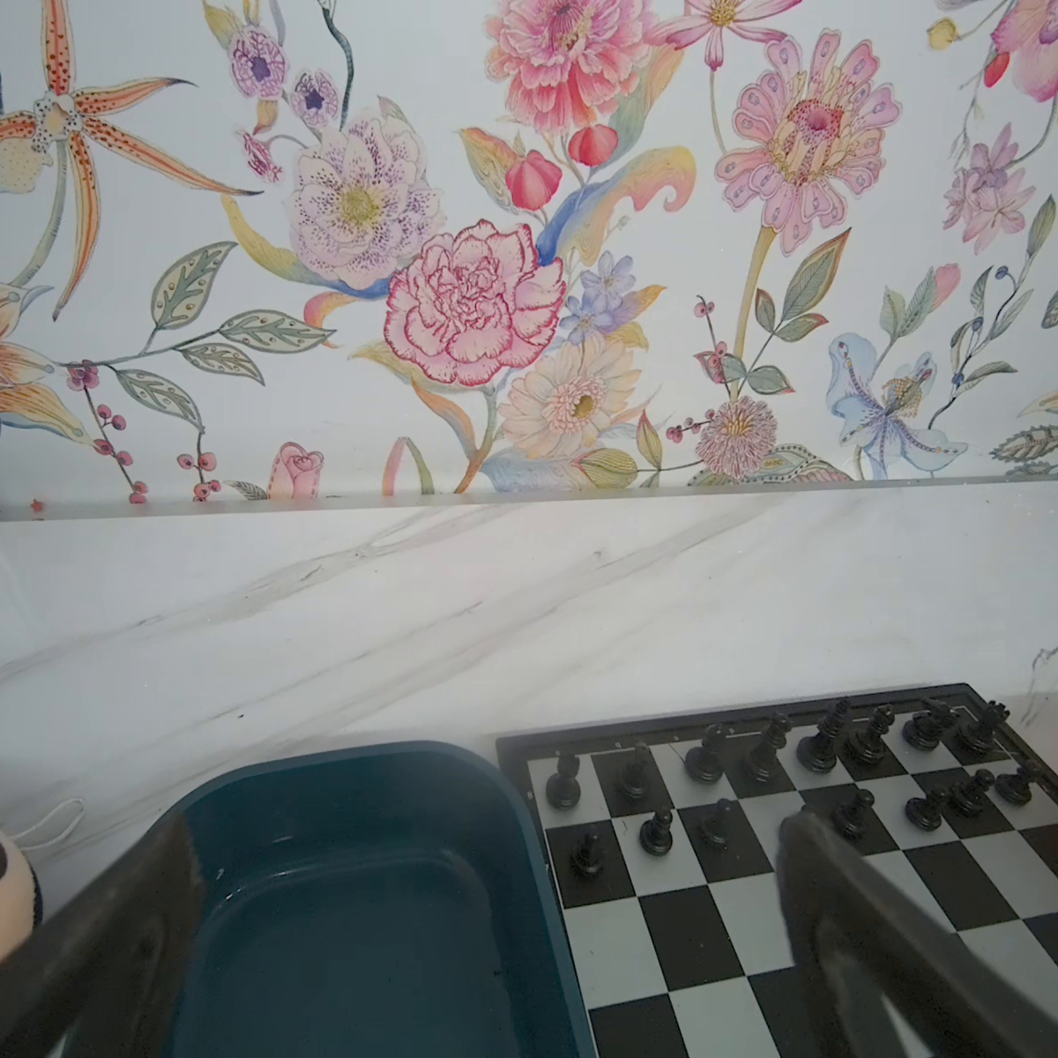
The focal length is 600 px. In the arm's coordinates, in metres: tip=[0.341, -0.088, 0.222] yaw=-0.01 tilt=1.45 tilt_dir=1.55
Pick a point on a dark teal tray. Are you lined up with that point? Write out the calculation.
Dark teal tray: at (348, 770)
Where the gripper would land if lowered straight down: below the image
Offset right in the image: about -0.052 m
Offset up in the image: about 0.118 m
Image right, in the arm's axes = (cos(yaw), sin(yaw)) = (cos(-0.01), sin(-0.01)) = (1.000, -0.010)
Image up, in the arm's axes = (-sin(yaw), cos(yaw)) = (0.010, 1.000)
Move = offset right * image right + offset up * image up = -0.052 * (1.000, -0.010) + 0.118 * (0.010, 1.000) = (-0.051, 0.119) m
Goal = tip + move = (0.341, -0.088) + (-0.051, 0.119) = (0.290, 0.031) m
Length of the move = sqrt((-0.051)^2 + 0.119^2) = 0.129 m
Lined up (within 0.02 m)? 0.129 >= 0.02, so no
